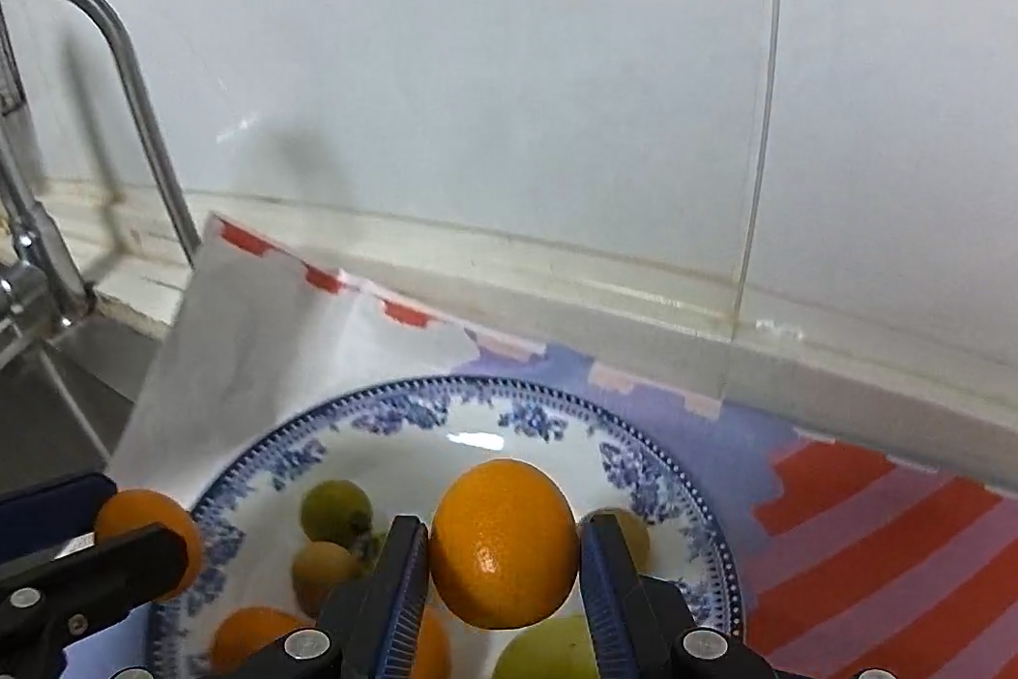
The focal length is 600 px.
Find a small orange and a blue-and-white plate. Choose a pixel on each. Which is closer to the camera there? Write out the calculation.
Small orange: pixel (503, 528), depth ≈ 11.4 cm
Blue-and-white plate: pixel (406, 437), depth ≈ 25.8 cm
Comparison: 11.4 < 25.8
Closer to the camera: small orange
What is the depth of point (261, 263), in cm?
26.0
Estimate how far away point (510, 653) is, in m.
0.152
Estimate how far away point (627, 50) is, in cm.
19.1
